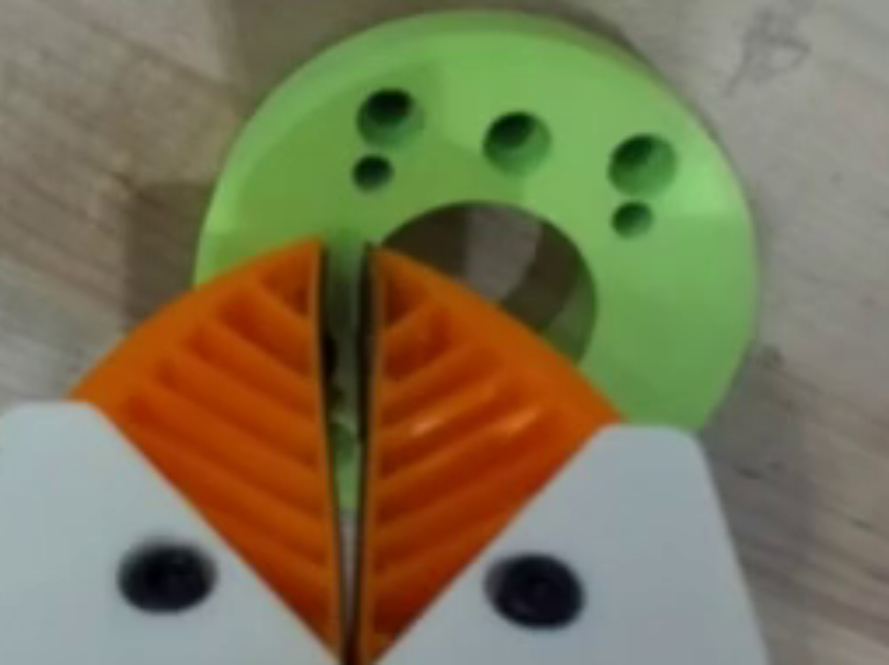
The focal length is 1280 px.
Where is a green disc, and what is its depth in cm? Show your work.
Pixel: (589, 218)
Endpoints: (257, 114), (758, 273)
Size in pixels = sqrt((758 - 257)^2 + (273 - 114)^2) = 526 px
True size ≈ 8.9 cm
Depth = focal length * true size / size in pixels = 1280 * 8.9 / 526 = 21.7 cm
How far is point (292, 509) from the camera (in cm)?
13.3
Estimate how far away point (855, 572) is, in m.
0.25
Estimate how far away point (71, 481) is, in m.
0.13
